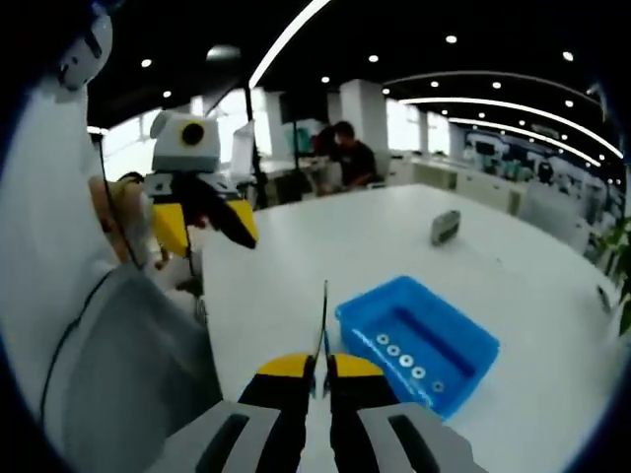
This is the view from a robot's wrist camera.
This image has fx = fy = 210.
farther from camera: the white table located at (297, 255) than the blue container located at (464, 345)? yes
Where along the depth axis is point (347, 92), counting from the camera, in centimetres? approx. 310.0 centimetres
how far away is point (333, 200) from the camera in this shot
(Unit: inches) approx. 31.6 inches
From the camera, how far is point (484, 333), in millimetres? approx. 164 millimetres
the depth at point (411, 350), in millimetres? approx. 220 millimetres
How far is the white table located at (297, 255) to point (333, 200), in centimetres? approx. 42.8 centimetres
